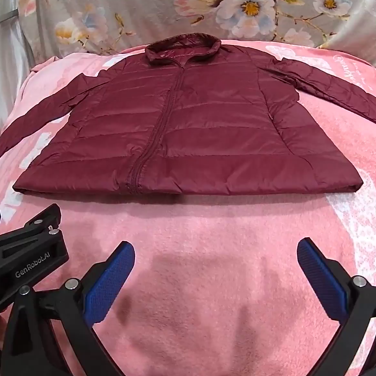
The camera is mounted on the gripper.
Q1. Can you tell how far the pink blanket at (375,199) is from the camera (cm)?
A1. 18.0 cm.

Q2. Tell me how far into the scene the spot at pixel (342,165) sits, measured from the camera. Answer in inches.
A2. 7.4 in.

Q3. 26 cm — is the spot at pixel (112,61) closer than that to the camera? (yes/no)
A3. No.

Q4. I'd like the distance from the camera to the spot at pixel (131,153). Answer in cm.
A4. 24.1 cm.

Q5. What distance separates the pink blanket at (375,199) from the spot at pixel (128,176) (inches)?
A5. 12.6 in.

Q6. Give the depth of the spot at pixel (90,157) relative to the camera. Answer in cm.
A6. 25.6 cm.

